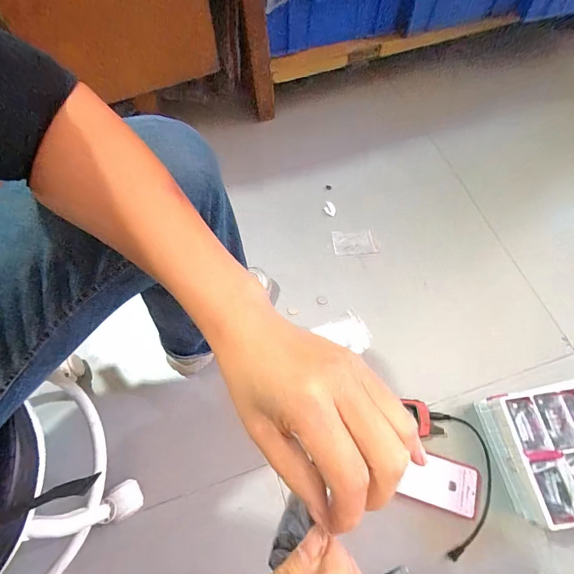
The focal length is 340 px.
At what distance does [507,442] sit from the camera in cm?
52.4

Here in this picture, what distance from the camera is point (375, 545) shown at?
21.38 inches

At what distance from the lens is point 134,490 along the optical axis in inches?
21.41

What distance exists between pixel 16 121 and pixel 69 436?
1.854 ft

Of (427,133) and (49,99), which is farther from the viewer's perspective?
(427,133)

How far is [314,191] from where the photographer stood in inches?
31.57

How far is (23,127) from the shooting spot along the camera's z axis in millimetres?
226

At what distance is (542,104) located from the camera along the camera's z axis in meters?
1.006

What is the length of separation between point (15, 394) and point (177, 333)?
20.0 centimetres

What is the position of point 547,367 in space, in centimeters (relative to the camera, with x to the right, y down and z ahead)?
(48.5, 15.0, 63.8)

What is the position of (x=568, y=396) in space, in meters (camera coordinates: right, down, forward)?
(0.433, 0.169, 0.527)

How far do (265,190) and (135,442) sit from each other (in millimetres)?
583

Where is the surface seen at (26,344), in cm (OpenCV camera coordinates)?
(-23.8, 5.3, 31.3)

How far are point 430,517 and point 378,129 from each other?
3.284ft

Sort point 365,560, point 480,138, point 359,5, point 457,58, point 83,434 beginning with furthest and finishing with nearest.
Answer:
point 480,138, point 457,58, point 359,5, point 83,434, point 365,560

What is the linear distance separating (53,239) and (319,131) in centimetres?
92.3

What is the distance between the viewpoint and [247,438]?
1.971ft

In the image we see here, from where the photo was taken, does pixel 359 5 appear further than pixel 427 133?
No

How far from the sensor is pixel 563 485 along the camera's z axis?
47.4cm

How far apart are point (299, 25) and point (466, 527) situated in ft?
3.518

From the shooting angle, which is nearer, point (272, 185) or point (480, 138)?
point (272, 185)

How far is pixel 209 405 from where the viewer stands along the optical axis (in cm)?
62.4

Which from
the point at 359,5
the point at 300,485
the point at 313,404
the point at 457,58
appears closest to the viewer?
the point at 313,404
